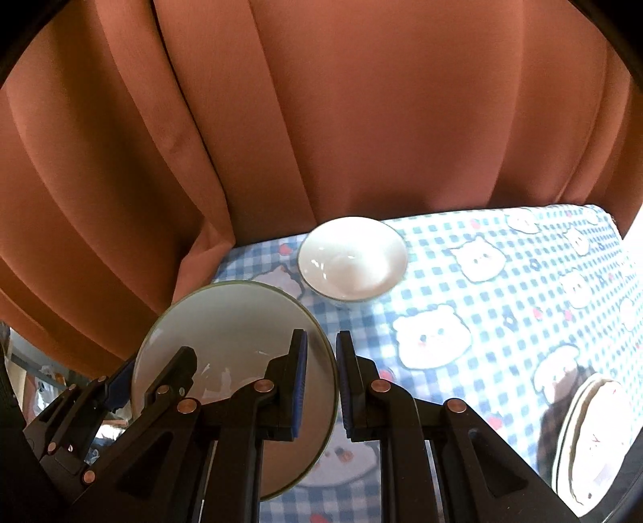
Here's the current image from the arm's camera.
How far away from the viewer does the spot at [379, 140] sit?
=> Roughly 27.8 centimeters.
Determine whether the spot at [409, 390] is positioned at a distance of less than 59 centimeters from the camera. True or false?
=> True.
Please estimate how far the spot at [379, 140] lies from the spot at [345, 287].
=> Roughly 19.7 centimeters.
What margin of depth does the spot at [345, 287] have over the spot at [343, 470]?
=> Roughly 11.5 centimeters.
How far back from the lens is the spot at [453, 293]?
=> Roughly 30.4 centimeters.
What's the camera depth reading for the spot at [386, 300]?
=> Roughly 31.4 centimeters.
camera to the spot at [411, 141] distance pls
=> Roughly 28.2 centimeters.
how far between the spot at [411, 141] and the spot at [453, 293]
=> Roughly 21.5 centimeters.
